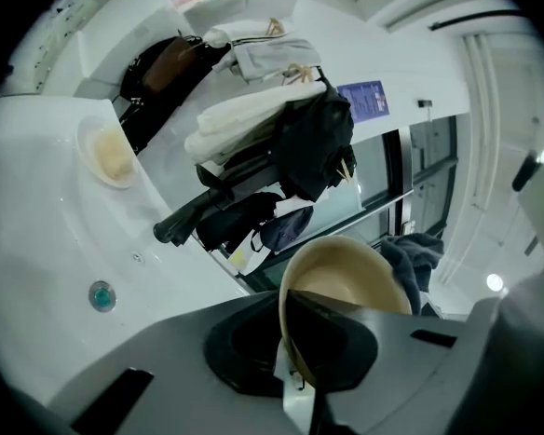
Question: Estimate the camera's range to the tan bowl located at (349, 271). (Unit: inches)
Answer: 5.0

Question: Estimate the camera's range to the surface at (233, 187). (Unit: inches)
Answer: 26.1

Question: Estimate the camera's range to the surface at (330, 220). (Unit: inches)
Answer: 64.6

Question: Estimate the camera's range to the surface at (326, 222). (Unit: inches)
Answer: 64.8

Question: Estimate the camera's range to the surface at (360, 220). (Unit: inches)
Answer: 61.4

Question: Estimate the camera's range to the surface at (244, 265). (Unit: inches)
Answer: 34.9

